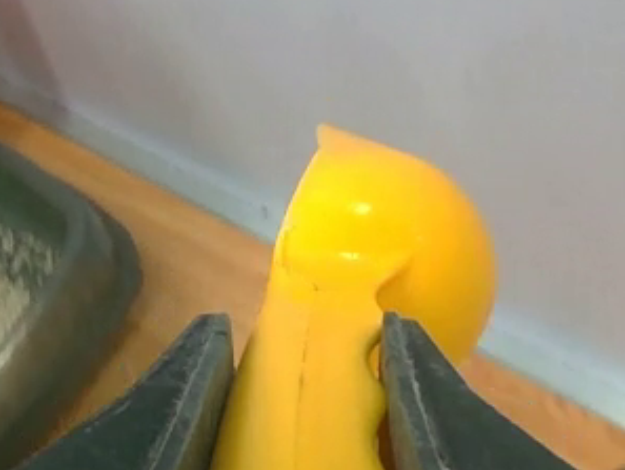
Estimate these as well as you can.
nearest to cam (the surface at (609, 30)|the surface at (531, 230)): surface at (609, 30)
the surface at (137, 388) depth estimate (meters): 0.108
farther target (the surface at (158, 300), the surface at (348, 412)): surface at (158, 300)
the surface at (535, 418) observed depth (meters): 0.641
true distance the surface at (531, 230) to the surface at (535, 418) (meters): 0.142
